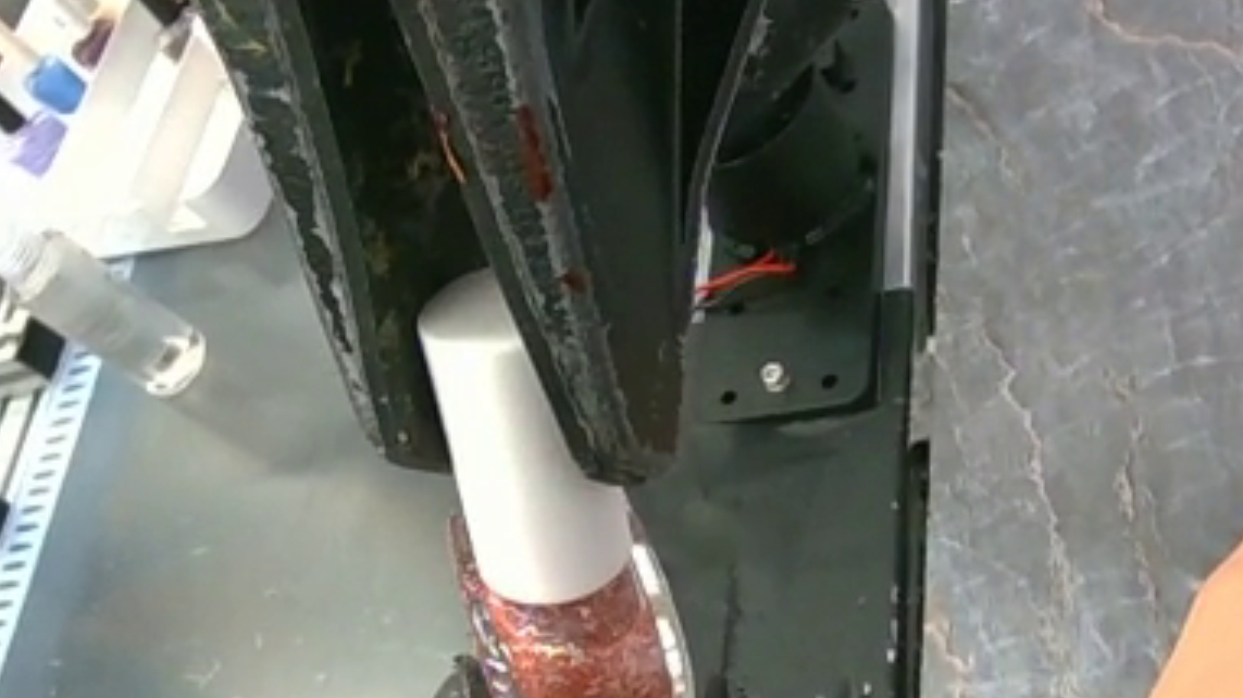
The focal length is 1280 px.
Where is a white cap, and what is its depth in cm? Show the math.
Pixel: (549, 530)
Endpoints: (466, 277), (573, 599)
Span in the image = sqrt((573 - 466)^2 + (599 - 277)^2) = 339 px
Actual span ≈ 3.2 cm
Depth = focal length * actual span / span in the image = 1280 * 3.2 / 339 = 12.1 cm
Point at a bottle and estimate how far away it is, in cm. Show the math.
Pixel: (57, 278)
Endpoints: (52, 328), (97, 260)
Span in the image = sqrt((97 - 52)^2 + (328 - 260)^2) = 82 px
Actual span ≈ 4.0 cm
Depth = focal length * actual span / span in the image = 1280 * 4.0 / 82 = 62.4 cm
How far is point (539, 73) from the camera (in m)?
0.093
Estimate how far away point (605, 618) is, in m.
0.127
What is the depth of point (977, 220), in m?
0.473
